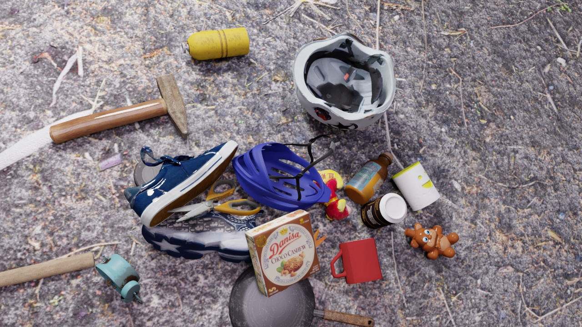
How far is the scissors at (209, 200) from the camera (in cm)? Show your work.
Opposite edges: (168, 211), (257, 203)
True size across the view: about 19.4 cm
Apparent size = sqrt((257 - 168)^2 + (211 - 203)^2) = 89 px
Focal length: about 420 px
Depth = focal length * true size / apparent size = 420 * 19.4 / 89 = 91.6 cm
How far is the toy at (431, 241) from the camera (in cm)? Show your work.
Opposite edges: (405, 229), (457, 241)
True size across the view: about 13.7 cm
Apparent size = sqrt((457 - 405)^2 + (241 - 229)^2) = 53 px
Depth = focal length * true size / apparent size = 420 * 13.7 / 53 = 108.6 cm
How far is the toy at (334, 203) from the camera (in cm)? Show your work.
Opposite edges: (327, 169), (340, 219)
True size across the view: about 13.0 cm
Apparent size = sqrt((340 - 327)^2 + (219 - 169)^2) = 52 px
Depth = focal length * true size / apparent size = 420 * 13.0 / 52 = 105.0 cm
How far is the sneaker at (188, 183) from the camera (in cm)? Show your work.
Opposite edges: (135, 212), (233, 140)
True size across the view: about 26.9 cm
Apparent size = sqrt((233 - 135)^2 + (212 - 140)^2) = 122 px
Depth = focal length * true size / apparent size = 420 * 26.9 / 122 = 92.6 cm
